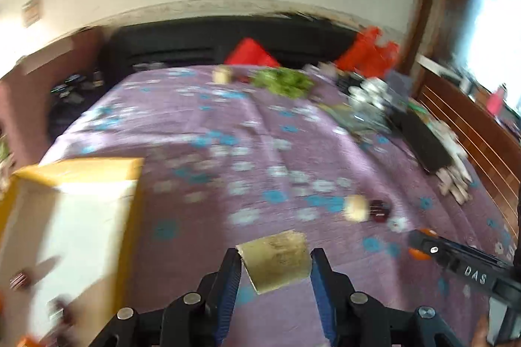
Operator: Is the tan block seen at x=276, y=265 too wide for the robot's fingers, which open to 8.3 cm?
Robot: No.
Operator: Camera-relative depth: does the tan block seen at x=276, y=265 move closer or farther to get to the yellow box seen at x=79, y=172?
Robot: Farther.
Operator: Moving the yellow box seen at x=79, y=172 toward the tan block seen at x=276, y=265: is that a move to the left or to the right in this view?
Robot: Right.
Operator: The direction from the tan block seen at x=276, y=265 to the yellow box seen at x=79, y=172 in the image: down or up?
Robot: Up.
